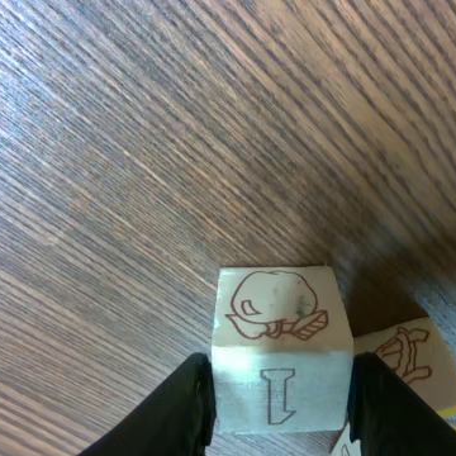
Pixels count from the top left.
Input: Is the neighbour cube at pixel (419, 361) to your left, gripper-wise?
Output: No
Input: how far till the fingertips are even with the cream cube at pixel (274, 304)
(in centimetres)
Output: 1
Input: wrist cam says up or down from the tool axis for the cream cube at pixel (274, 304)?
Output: up
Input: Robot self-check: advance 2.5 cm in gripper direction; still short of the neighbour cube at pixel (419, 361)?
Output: No
